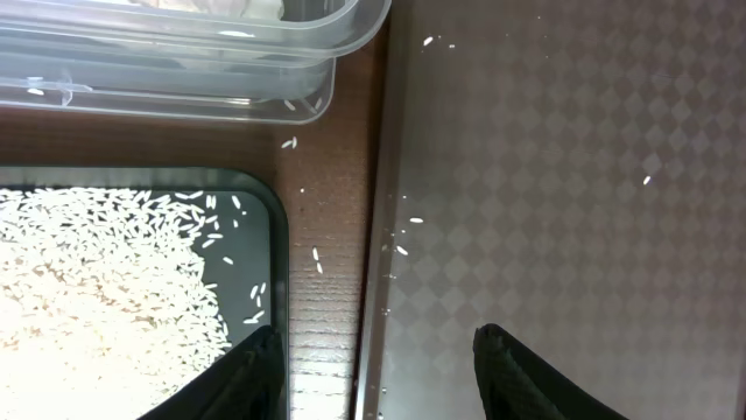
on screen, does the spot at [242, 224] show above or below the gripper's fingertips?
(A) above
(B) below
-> A
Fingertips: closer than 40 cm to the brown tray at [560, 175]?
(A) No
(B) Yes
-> B
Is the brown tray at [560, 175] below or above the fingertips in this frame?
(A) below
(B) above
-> B
